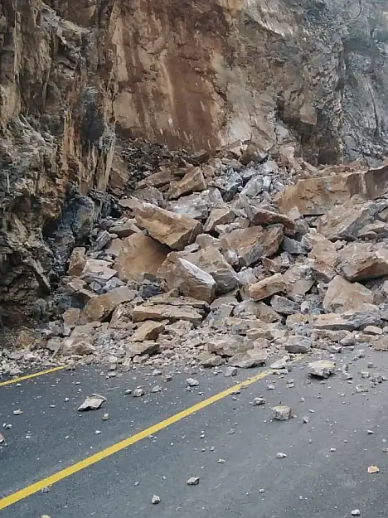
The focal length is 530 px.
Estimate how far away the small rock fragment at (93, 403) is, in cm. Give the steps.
Edges: (77, 409), (106, 399)
Actual size ≈ 32.4 cm
Size in the image = √((106 - 77)² + (409 - 399)²) = 31 px
Depth = focal length · actual size / size in the image = 530 · 32.4 / 31 = 553.9 cm
